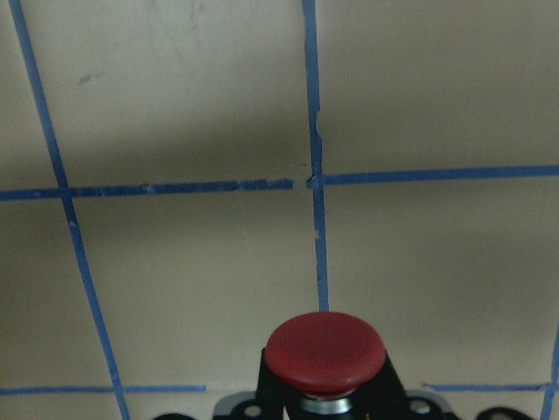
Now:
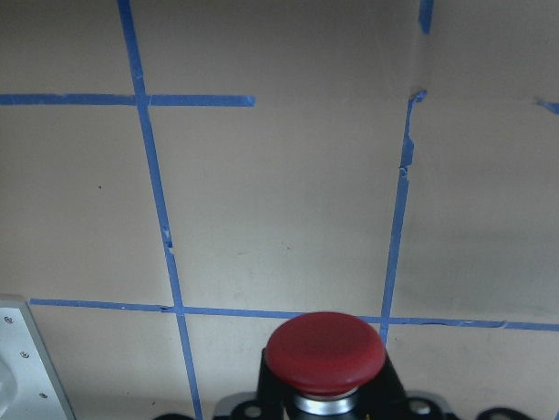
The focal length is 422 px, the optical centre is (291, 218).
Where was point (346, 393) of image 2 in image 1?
moved
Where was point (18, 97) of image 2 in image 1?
[23, 390]
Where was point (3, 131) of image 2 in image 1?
[10, 411]
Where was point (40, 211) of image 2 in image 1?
out of view
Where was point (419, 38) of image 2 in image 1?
hidden
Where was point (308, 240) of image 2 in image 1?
out of view
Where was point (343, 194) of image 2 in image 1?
out of view
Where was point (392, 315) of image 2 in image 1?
out of view
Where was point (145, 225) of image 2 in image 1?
out of view
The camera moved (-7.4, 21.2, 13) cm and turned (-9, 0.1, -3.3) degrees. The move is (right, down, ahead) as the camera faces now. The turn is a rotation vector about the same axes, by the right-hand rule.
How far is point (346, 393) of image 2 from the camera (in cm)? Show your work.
Same point in image 1: it moved, so can't triangulate
Estimated depth ≈ 12.7 cm
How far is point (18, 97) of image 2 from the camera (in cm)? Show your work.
Same point in image 1: (23, 390)
Lens distortion: small
Corrected for the turn = (23, 390) rotated by (9, -0.1, 3.3) degrees = (27, 302)
Parallax in y = 302 - 97 = 205 px
Pixels from centre = 302 - 218 = 84 px
Depth = (focal length · move down - pixels from centre · move ahead) / parallax = (422 · 21.2 - 84 · 13) / 205 = (8946.4 - 1092) / 205 = 7854.4 / 205 = 38.3 cm
